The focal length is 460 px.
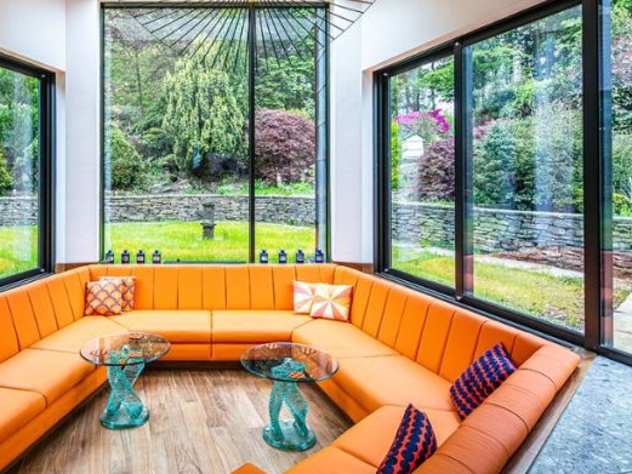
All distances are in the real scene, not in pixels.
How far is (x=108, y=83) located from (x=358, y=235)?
279 cm

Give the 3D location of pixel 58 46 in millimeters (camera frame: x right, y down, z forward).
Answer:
(-2312, -1711, 3594)

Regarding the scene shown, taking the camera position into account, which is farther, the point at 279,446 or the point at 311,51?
the point at 311,51

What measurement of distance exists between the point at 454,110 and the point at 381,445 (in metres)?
2.37

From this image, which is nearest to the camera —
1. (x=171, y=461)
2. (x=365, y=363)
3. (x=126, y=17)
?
(x=171, y=461)

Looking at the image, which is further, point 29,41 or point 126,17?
point 126,17

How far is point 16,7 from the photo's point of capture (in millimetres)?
3027

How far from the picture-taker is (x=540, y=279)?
3.17m

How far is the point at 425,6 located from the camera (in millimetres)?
3510

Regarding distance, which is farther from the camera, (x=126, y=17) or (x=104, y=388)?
(x=126, y=17)

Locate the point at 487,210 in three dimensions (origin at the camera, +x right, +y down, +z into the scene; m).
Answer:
(1.08, -0.22, 3.48)

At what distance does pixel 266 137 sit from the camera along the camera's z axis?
4468 mm

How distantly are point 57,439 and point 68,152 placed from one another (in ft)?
8.01

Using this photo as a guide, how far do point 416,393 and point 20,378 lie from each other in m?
2.25

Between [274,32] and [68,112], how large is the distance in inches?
85.4

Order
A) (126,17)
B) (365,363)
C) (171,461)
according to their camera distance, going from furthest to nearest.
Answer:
(126,17), (365,363), (171,461)

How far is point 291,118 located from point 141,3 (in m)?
1.81

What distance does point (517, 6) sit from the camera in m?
2.93

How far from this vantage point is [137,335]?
3.20m

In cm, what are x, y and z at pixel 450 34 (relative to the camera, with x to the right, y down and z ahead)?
(90, -144, 339)

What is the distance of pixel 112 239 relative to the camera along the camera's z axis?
426 centimetres

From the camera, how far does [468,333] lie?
9.88ft

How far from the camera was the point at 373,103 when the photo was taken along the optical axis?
4.41 metres
